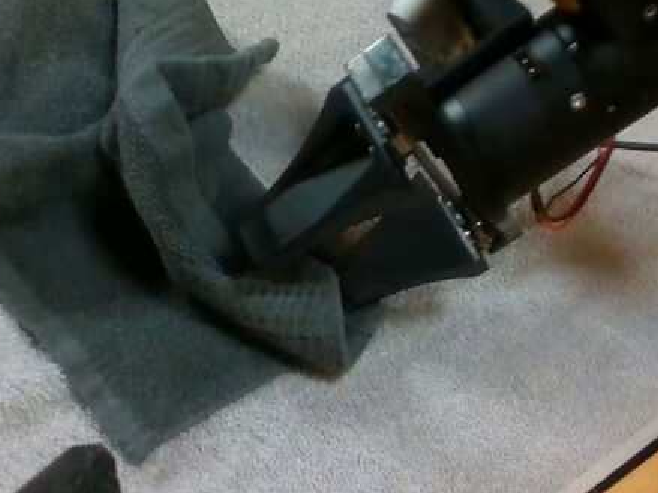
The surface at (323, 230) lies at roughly 35.1 cm from the camera.
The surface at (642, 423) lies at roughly 44.1 cm from the camera.
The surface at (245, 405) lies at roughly 38.3 cm from the camera.
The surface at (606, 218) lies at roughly 51.7 cm from the camera.
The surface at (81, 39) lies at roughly 42.3 cm from the camera.
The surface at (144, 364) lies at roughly 37.9 cm from the camera.
